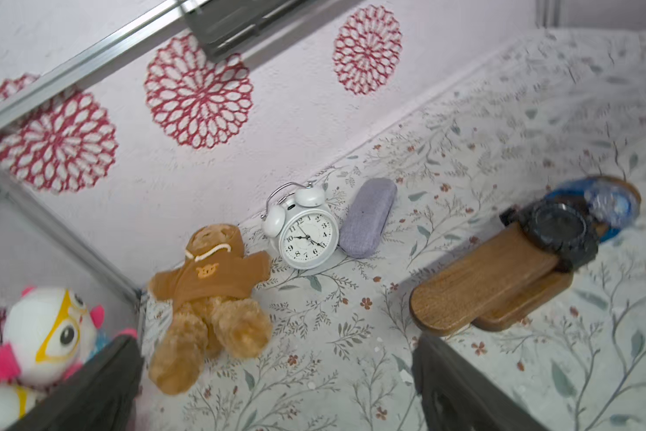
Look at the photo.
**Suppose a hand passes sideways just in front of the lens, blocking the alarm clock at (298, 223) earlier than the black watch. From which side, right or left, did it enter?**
left

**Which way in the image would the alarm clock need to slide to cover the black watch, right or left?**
right

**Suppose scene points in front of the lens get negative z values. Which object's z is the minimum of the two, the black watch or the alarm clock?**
the alarm clock

